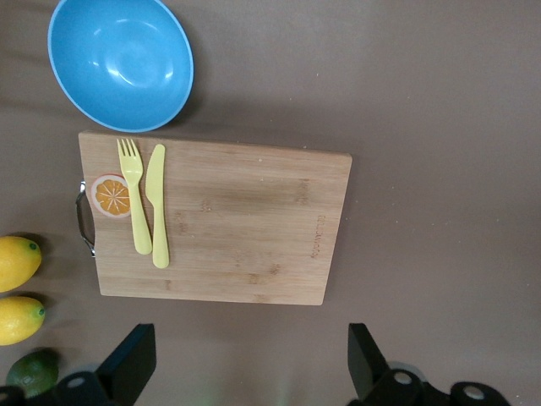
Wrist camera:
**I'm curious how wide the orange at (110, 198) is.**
1.8 inches

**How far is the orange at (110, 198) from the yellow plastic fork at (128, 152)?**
2.6 inches

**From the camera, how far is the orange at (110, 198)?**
16.0 inches

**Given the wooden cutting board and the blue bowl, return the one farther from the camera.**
The wooden cutting board

